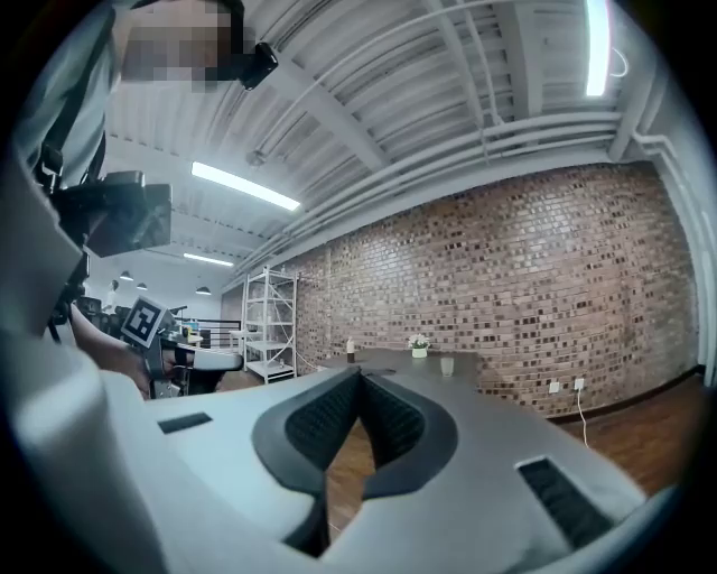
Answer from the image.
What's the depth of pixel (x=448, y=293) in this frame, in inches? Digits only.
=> 59.1
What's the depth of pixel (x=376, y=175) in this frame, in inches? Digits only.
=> 62.5
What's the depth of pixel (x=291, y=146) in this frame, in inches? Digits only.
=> 59.8
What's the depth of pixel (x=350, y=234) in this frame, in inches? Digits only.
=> 94.7
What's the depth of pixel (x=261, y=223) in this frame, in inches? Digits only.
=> 118.3
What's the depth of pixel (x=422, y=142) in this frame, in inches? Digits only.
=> 59.6
